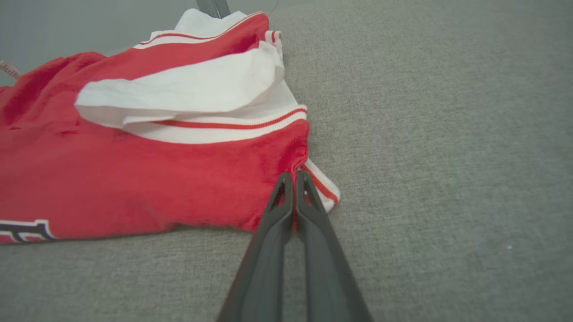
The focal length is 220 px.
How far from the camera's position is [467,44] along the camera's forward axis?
16.5cm

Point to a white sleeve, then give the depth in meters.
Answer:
(188, 94), 0.139 meters

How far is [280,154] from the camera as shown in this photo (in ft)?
0.381

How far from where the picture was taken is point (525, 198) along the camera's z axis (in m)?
0.094

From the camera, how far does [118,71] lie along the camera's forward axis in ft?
0.691

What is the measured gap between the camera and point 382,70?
159 mm

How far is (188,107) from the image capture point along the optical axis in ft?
0.433

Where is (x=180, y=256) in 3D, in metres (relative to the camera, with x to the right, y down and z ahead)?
(-0.051, 0.047, 0.105)

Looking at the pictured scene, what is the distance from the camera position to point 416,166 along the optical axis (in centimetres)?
11.1

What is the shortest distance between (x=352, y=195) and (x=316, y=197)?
3.1cm

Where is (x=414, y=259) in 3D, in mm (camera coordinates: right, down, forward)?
(52, 41, 89)

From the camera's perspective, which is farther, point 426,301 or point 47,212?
point 47,212

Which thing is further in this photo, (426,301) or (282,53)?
(282,53)

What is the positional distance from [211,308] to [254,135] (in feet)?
0.278

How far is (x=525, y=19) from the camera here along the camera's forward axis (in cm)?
18.0

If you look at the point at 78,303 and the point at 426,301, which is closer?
the point at 426,301

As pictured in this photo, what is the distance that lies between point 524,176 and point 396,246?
0.237 feet

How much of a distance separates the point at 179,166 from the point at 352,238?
0.098 meters
